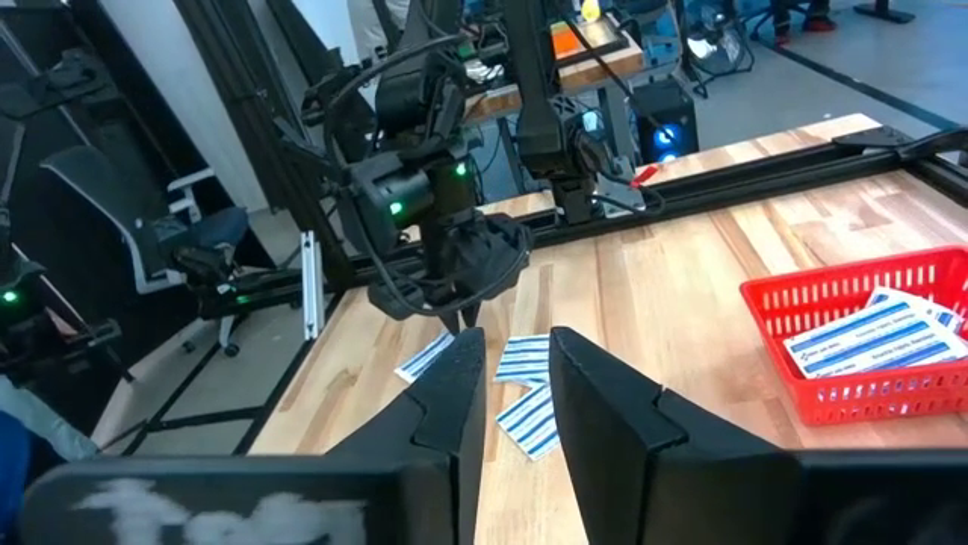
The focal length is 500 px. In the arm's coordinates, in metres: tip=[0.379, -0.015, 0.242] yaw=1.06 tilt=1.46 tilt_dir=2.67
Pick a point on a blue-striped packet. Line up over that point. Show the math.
Blue-striped packet: pixel (525, 421)
Spot straight below the gripper: below the picture
Error right in the picture ≈ -0.057 m
Error up in the picture ≈ 0.228 m
Picture right, in the arm's axes = (cos(yaw), sin(yaw)) = (cos(1.06), sin(1.06)) = (0.489, 0.872)
Picture up, in the arm's axes = (-sin(yaw), cos(yaw)) = (-0.872, 0.489)
Move = error right × picture right + error up × picture up = -0.057 × (0.489, 0.872) + 0.228 × (-0.872, 0.489) = (-0.227, 0.062) m
Goal = tip + move = (0.379, -0.015) + (-0.227, 0.062) = (0.152, 0.047) m
Distance to move = √((-0.227)² + 0.062²) = 0.235 m
Already lined up (within 0.02 m)? 0.235 ≥ 0.02, so no
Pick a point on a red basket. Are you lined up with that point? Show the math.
Red basket: pixel (794, 302)
Spot straight below the gripper: below the picture
Error right in the picture ≈ 0.181 m
Error up in the picture ≈ 0.248 m
Picture right, in the arm's axes = (cos(yaw), sin(yaw)) = (cos(1.06), sin(1.06)) = (0.489, 0.872)
Picture up, in the arm's axes = (-sin(yaw), cos(yaw)) = (-0.872, 0.489)
Move = error right × picture right + error up × picture up = 0.181 × (0.489, 0.872) + 0.248 × (-0.872, 0.489) = (-0.128, 0.279) m
Goal = tip + move = (0.379, -0.015) + (-0.128, 0.279) = (0.251, 0.264) m
Distance to move = √((-0.128)² + 0.279²) = 0.307 m
Lined up (within 0.02 m)? 0.307 ≥ 0.02, so no
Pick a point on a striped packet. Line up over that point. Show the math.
Striped packet: pixel (522, 365)
Spot straight below the gripper: below the picture
Error right in the picture ≈ -0.053 m
Error up in the picture ≈ 0.301 m
Picture right, in the arm's axes = (cos(yaw), sin(yaw)) = (cos(1.06), sin(1.06)) = (0.489, 0.872)
Picture up, in the arm's axes = (-sin(yaw), cos(yaw)) = (-0.872, 0.489)
Move = error right × picture right + error up × picture up = -0.053 × (0.489, 0.872) + 0.301 × (-0.872, 0.489) = (-0.288, 0.101) m
Goal = tip + move = (0.379, -0.015) + (-0.288, 0.101) = (0.091, 0.086) m
Distance to move = √((-0.288)² + 0.101²) = 0.305 m
Already lined up (within 0.02 m)? 0.305 ≥ 0.02, so no
